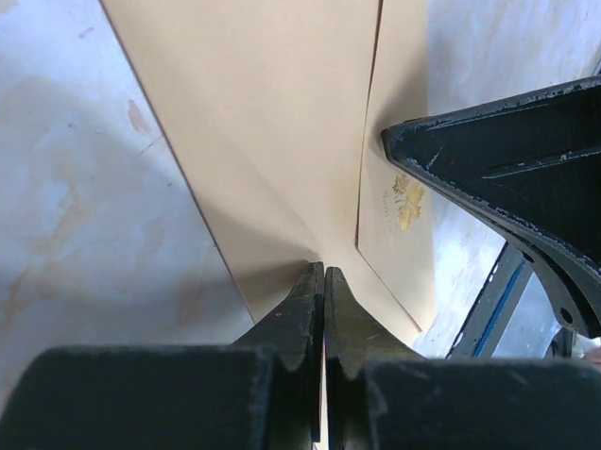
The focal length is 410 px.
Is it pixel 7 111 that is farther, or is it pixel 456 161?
pixel 456 161

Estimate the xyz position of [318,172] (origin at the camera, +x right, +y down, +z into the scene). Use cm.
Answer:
(0.6, -1.8, 13.7)

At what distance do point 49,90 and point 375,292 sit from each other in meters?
0.154

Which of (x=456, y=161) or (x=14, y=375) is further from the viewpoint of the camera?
(x=456, y=161)

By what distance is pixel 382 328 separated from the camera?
0.087 metres

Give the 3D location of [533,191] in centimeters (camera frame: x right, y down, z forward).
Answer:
(8.3, -1.2, 14.1)

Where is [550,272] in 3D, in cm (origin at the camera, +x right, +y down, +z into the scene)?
(10.2, 1.9, 16.0)

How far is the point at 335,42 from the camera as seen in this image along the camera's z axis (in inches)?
4.87

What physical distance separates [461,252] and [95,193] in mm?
231

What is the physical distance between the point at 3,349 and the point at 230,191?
0.061 metres

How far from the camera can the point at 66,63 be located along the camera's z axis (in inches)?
3.09

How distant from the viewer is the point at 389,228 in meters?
0.183

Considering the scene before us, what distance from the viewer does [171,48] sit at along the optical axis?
9.1cm

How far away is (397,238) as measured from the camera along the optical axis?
191 millimetres

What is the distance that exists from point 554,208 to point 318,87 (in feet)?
0.309

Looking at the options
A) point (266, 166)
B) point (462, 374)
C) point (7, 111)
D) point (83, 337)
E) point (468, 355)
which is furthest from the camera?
point (468, 355)

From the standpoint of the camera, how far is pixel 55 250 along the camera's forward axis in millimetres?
88

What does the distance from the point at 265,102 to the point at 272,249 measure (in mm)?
47

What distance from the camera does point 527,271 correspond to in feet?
1.325

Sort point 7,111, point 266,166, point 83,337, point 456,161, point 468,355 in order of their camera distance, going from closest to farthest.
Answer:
point 7,111 < point 83,337 < point 266,166 < point 456,161 < point 468,355

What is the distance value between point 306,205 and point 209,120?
0.157ft

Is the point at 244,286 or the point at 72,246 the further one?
the point at 244,286

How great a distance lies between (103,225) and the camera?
93 mm
